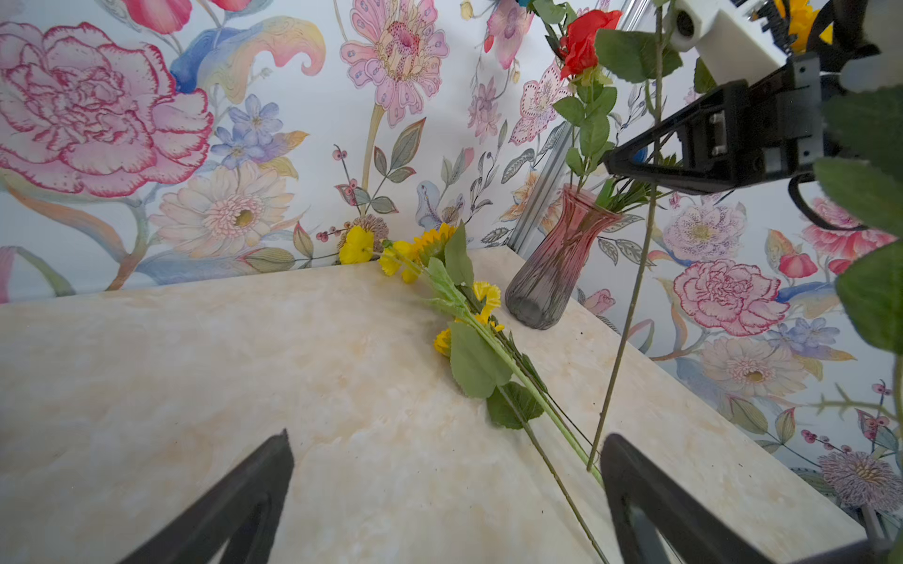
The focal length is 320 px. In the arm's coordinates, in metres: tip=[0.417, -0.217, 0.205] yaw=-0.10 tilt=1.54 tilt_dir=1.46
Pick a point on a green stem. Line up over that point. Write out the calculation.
Green stem: pixel (512, 406)
Going straight down, the gripper lands: below the image
Error right in the image ≈ 0.137 m
Error up in the image ≈ 0.186 m
Image right, in the arm's axes = (cos(yaw), sin(yaw)) = (cos(-0.10), sin(-0.10)) = (0.995, -0.100)
Image up, in the arm's axes = (-sin(yaw), cos(yaw)) = (0.100, 0.995)
Move = error right × image right + error up × image up = 0.137 × (0.995, -0.100) + 0.186 × (0.100, 0.995) = (0.155, 0.171) m
Goal = tip + move = (0.417, -0.217) + (0.155, 0.171) = (0.572, -0.046) m
Distance to move = √(0.155² + 0.171²) = 0.231 m
Lined up before moving (within 0.02 m)? 0.231 ≥ 0.02, so no
